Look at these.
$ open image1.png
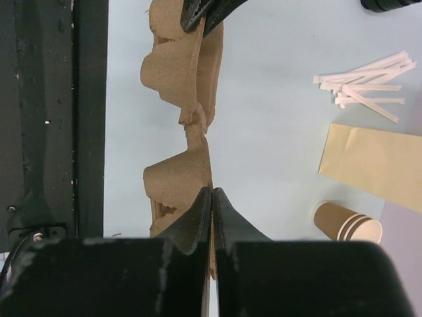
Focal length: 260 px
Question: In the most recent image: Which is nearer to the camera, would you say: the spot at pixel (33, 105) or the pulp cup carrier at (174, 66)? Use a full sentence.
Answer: Depth-wise, of the spot at pixel (33, 105) and the pulp cup carrier at (174, 66), the nearer is the pulp cup carrier at (174, 66).

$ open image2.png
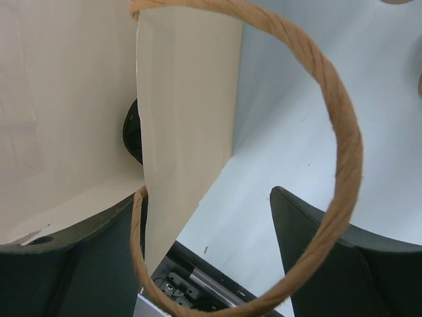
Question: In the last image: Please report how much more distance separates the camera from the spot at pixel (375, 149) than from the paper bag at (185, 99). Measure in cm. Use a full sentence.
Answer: Seen from the camera, the spot at pixel (375, 149) lies further off than the paper bag at (185, 99) by about 15.8 cm.

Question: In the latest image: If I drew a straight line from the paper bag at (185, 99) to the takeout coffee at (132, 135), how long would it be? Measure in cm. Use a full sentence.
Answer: The distance of the paper bag at (185, 99) from the takeout coffee at (132, 135) is about 13.8 cm.

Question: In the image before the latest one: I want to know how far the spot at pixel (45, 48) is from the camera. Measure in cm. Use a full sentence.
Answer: The spot at pixel (45, 48) sits 32.1 cm from the camera.

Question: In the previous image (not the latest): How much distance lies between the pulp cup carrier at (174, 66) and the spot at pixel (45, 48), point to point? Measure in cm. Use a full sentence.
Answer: The straight-line distance between the pulp cup carrier at (174, 66) and the spot at pixel (45, 48) is 25.7 cm.

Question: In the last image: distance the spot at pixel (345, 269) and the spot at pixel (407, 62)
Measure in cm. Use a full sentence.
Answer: The 3D distance between the spot at pixel (345, 269) and the spot at pixel (407, 62) comes to 32.9 cm.

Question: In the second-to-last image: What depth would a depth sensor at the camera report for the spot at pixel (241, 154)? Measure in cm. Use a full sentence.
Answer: Seen from the camera, the spot at pixel (241, 154) lies at a depth of 47.7 cm.

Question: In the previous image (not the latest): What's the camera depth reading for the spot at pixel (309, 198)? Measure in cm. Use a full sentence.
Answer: The range from the camera to the spot at pixel (309, 198) is 57.7 cm.

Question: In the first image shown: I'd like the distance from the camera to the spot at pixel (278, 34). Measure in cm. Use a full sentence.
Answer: From the lens, the spot at pixel (278, 34) is about 44.1 cm away.

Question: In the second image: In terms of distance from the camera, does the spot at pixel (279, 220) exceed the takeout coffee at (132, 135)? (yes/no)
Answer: no

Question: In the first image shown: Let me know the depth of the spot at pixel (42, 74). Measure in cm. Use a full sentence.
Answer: The spot at pixel (42, 74) has a depth from the camera of 32.8 cm.

